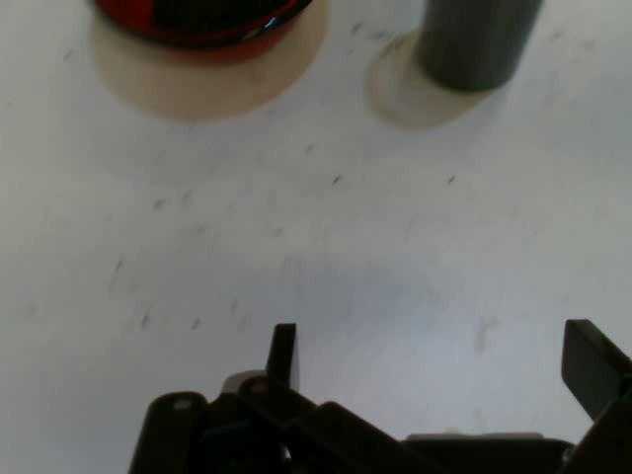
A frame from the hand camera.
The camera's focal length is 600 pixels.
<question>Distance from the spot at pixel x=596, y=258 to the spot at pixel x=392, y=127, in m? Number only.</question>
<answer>0.135</answer>
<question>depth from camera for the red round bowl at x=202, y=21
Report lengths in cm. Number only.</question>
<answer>35.2</answer>
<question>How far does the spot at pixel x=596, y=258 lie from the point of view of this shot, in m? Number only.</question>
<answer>0.322</answer>
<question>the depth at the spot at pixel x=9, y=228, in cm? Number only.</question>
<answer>35.2</answer>
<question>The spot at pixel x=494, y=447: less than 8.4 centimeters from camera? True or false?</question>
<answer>False.</answer>
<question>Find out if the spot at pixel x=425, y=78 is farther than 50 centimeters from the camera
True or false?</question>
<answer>False.</answer>
